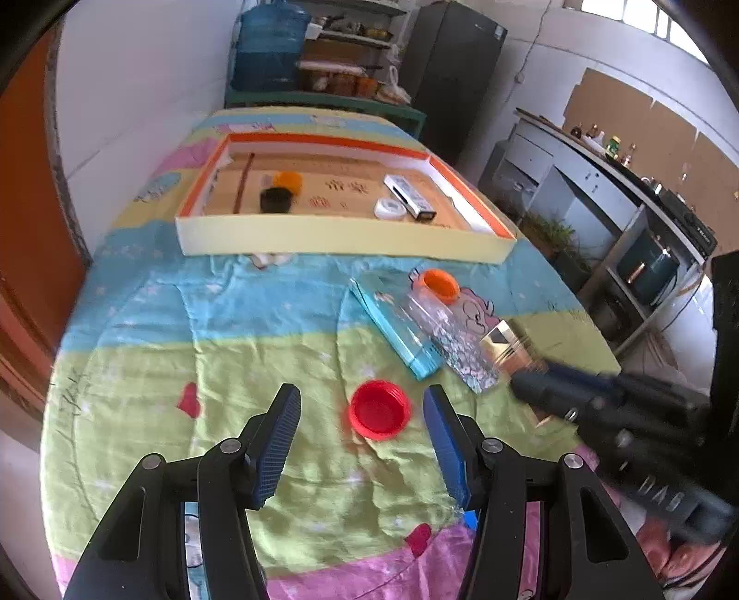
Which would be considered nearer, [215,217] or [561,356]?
[215,217]

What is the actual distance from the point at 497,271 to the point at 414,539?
0.25 meters

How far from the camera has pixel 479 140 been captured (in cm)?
196.9

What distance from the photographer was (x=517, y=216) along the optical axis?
4.614ft

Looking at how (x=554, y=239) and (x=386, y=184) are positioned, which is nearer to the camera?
(x=386, y=184)

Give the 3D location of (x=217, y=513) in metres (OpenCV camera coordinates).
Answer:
(-0.034, 0.045, 0.048)

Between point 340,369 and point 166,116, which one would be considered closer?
point 340,369

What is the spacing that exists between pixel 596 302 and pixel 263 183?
143.0cm

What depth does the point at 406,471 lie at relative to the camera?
126mm

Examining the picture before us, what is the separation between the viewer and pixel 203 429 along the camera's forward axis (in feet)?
0.38

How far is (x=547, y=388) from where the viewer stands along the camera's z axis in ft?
0.36

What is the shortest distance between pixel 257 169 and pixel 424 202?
19.1 centimetres

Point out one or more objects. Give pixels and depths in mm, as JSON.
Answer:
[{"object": "red cap", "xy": [380, 409], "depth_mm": 143}, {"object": "bedspread", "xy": [222, 333], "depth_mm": 151}]

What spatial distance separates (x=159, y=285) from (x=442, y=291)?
21.0 centimetres

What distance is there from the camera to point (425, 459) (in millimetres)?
132

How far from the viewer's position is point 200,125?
0.43 m

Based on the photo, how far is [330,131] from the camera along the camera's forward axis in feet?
1.54

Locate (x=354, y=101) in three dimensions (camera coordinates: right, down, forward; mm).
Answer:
(-39, -829, 874)
